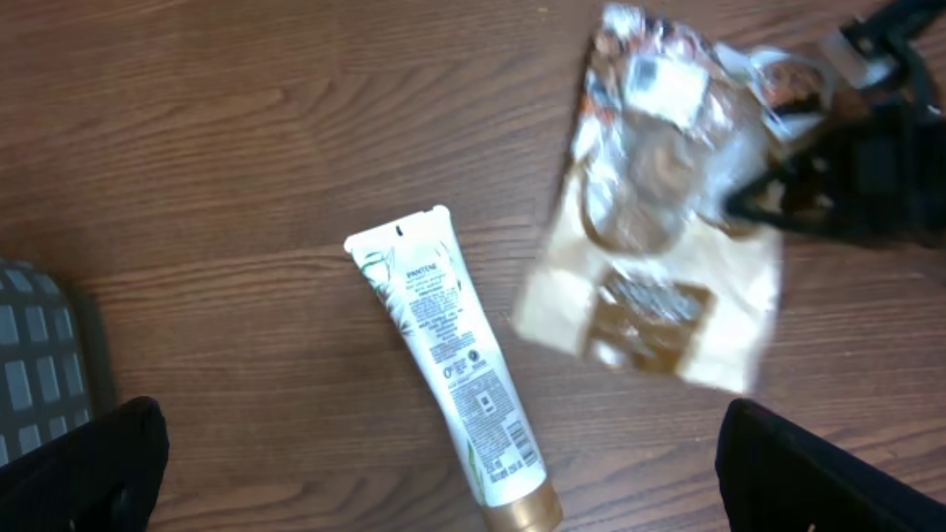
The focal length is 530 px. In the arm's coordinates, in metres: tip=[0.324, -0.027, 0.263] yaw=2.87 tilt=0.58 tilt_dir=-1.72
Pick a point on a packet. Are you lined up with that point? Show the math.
Packet: pixel (649, 295)
Where the gripper would land: (463, 340)
Error right in the image ~ 0.126 m
Error up in the image ~ 0.030 m
Image right, in the arm's axes = (cos(yaw), sin(yaw)) = (cos(2.87), sin(2.87)) = (-0.963, 0.268)
Image up, in the arm's axes = (-sin(yaw), cos(yaw)) = (-0.268, -0.963)
Move = error right * image right + error up * image up = 0.126 * (-0.963, 0.268) + 0.030 * (-0.268, -0.963) = (-0.129, 0.005) m
Goal = tip + move = (0.324, -0.027) + (-0.129, 0.005) = (0.195, -0.022) m
Distance to move = sqrt((-0.129)**2 + 0.005**2) = 0.129 m
Lined up (within 0.02 m)? 0.129 >= 0.02, so no
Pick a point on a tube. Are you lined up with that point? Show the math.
Tube: pixel (405, 254)
Where the gripper would land: (463, 340)
Error right in the image ~ -0.038 m
Error up in the image ~ 0.055 m
Image right, in the arm's axes = (cos(yaw), sin(yaw)) = (cos(2.87), sin(2.87)) = (-0.963, 0.268)
Image up, in the arm's axes = (-sin(yaw), cos(yaw)) = (-0.268, -0.963)
Move = error right * image right + error up * image up = -0.038 * (-0.963, 0.268) + 0.055 * (-0.268, -0.963) = (0.022, -0.063) m
Goal = tip + move = (0.324, -0.027) + (0.022, -0.063) = (0.346, -0.090) m
Distance to move = sqrt(0.022**2 + (-0.063)**2) = 0.067 m
Lined up (within 0.02 m)? 0.067 >= 0.02, so no
